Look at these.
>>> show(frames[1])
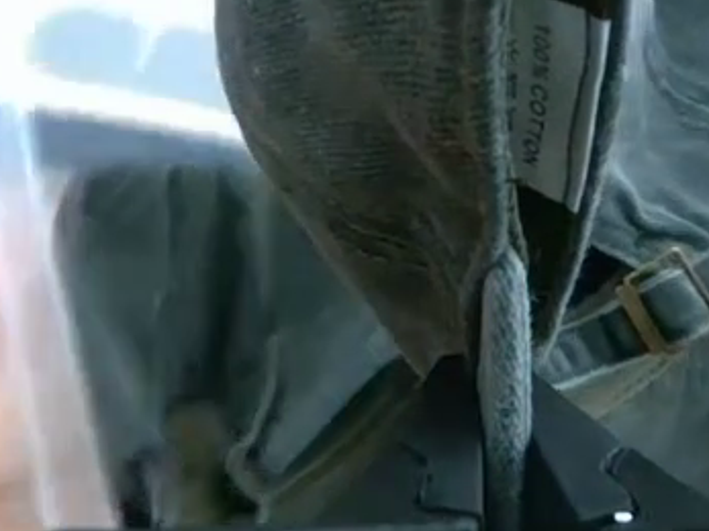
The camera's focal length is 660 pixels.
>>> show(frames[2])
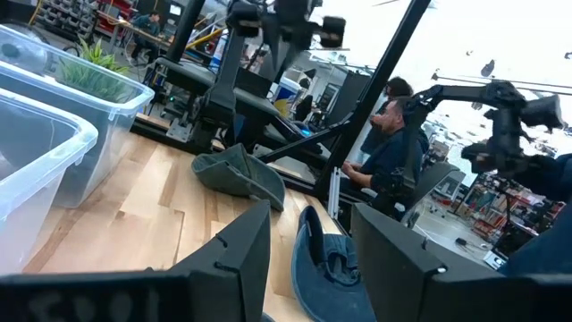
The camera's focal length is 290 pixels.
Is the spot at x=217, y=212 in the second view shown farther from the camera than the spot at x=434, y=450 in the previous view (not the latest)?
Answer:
yes
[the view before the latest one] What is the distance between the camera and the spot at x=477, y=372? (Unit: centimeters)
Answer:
8.8
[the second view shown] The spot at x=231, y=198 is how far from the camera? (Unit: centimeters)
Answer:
56.0
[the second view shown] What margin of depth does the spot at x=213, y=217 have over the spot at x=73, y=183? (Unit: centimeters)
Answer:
12.9
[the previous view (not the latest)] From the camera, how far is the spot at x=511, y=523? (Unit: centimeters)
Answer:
8.0
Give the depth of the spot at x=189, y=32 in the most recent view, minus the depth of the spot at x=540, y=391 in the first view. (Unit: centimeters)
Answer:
80.9
